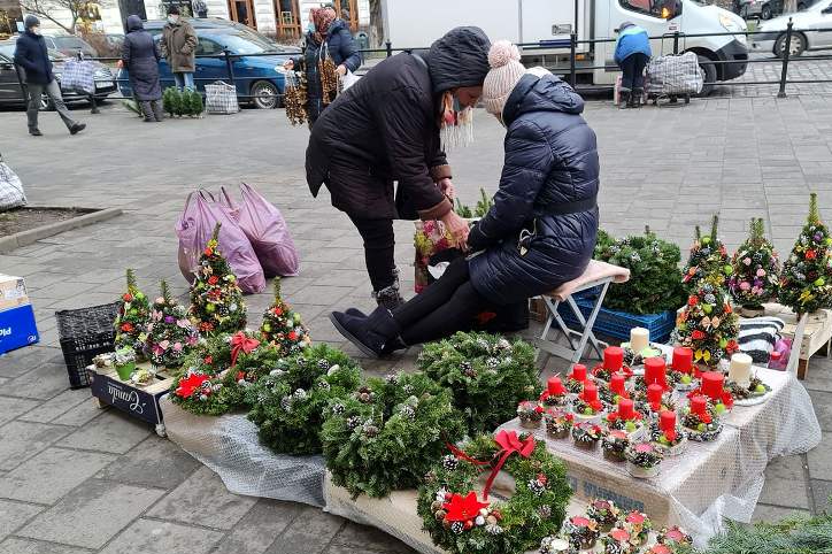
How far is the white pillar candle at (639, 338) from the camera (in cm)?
353.7
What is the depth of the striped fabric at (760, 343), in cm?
365.8
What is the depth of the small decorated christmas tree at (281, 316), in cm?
368.6
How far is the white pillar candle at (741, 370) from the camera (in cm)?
316.8
